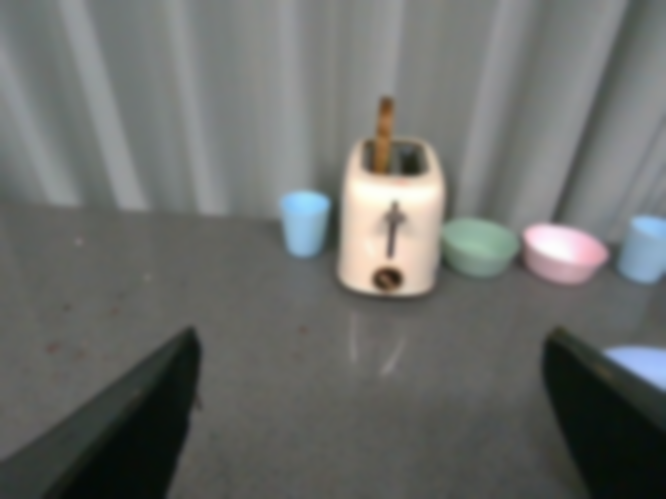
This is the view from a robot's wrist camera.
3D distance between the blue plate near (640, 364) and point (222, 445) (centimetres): 44
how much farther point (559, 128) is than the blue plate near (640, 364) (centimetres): 16
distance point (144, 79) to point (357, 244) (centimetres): 46
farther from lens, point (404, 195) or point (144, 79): point (144, 79)
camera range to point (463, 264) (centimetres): 63
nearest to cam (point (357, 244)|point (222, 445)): point (222, 445)
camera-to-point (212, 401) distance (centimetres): 42
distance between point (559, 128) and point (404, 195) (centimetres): 30
